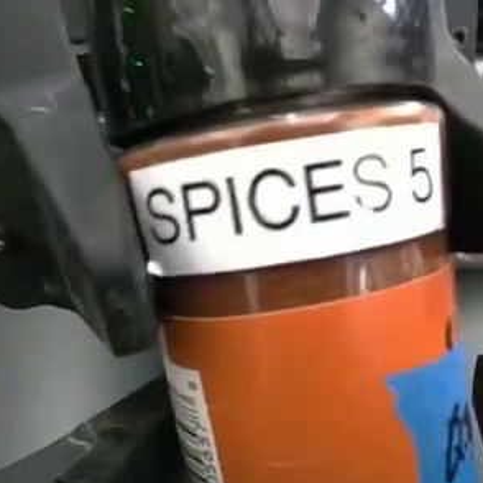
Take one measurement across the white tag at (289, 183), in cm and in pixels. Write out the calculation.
Real size ~ 1.3 cm
Edge pixels: (283, 141), (302, 259)
Apparent size = sqrt((302 - 283)**2 + (259 - 141)**2) = 120 px
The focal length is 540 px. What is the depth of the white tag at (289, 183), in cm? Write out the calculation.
Distance = focal length * real size / apparent size = 540 * 1.3 / 120 = 5.8 cm
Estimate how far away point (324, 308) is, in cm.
6.3
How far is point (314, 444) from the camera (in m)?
0.07
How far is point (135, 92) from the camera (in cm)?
6.8
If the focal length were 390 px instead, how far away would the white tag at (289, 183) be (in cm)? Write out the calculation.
Distance = focal length * real size / apparent size = 390 * 1.3 / 120 = 4.2 cm
